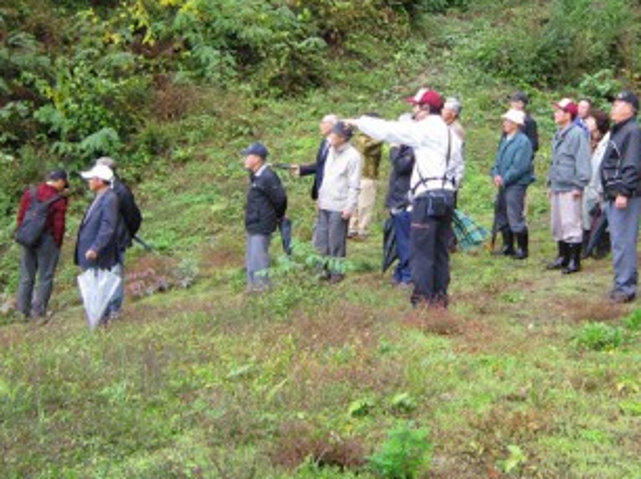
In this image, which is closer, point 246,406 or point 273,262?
point 246,406

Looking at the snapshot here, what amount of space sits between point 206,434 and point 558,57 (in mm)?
15013

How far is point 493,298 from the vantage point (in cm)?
965

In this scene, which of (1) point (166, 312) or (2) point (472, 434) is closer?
(2) point (472, 434)

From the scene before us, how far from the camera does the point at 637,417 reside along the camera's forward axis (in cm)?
595

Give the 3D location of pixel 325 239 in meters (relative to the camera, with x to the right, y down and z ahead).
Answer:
(0.07, -0.01, 10.86)

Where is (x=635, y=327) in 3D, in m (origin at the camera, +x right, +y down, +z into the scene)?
(2.66, 0.75, 7.96)

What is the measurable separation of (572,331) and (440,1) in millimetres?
15156

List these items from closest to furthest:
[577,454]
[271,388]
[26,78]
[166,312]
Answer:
[577,454] → [271,388] → [166,312] → [26,78]

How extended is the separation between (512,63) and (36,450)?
15091 millimetres

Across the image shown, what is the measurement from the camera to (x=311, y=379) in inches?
269

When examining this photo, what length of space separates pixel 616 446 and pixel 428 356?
205 centimetres

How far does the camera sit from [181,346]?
810cm

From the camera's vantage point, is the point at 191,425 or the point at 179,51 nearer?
the point at 191,425

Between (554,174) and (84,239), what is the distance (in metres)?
5.18

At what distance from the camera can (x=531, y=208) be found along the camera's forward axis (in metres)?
14.2

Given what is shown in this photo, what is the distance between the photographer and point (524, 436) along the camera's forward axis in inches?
226

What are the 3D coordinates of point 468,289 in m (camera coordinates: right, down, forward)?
(1.56, 0.53, 10.07)

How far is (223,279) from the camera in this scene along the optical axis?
11.9 metres

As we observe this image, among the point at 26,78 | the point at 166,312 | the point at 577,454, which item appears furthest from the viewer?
the point at 26,78

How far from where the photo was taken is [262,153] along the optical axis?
10.3 metres

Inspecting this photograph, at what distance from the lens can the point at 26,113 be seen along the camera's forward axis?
648 inches

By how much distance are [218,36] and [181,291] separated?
788cm
